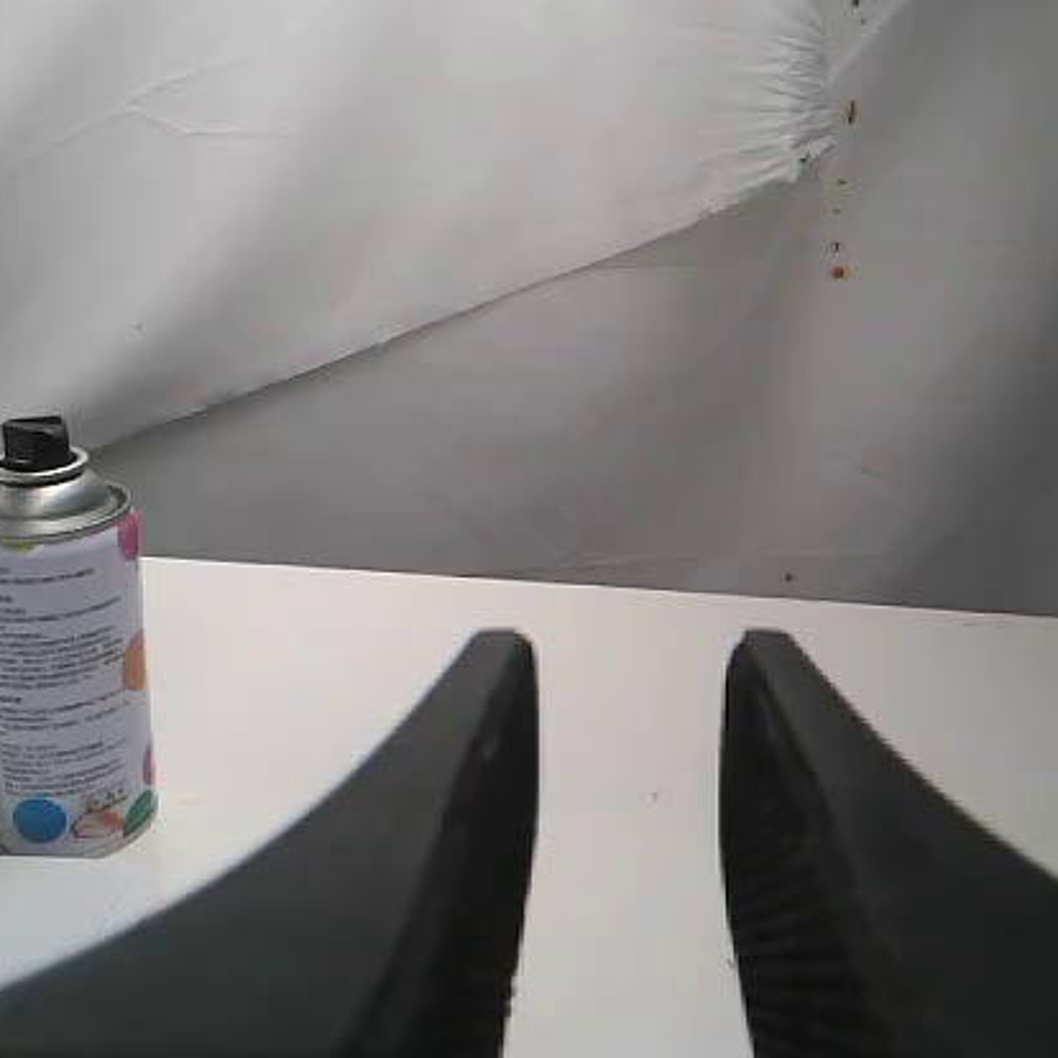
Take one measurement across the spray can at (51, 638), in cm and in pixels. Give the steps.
Real size ≈ 16.3 cm
Endpoints: (37, 418), (65, 857)
Apparent size = sqrt((65 - 37)^2 + (857 - 418)^2) = 440 px
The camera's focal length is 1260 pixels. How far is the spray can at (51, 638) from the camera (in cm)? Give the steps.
Distance from the camera = focal length * real size / apparent size = 1260 * 16.3 / 440 = 46.7 cm
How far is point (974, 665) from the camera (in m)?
0.642
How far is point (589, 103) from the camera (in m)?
0.894
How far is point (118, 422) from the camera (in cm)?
97.2
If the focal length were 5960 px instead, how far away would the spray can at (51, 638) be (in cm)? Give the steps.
Distance from the camera = focal length * real size / apparent size = 5960 * 16.3 / 440 = 220.8 cm
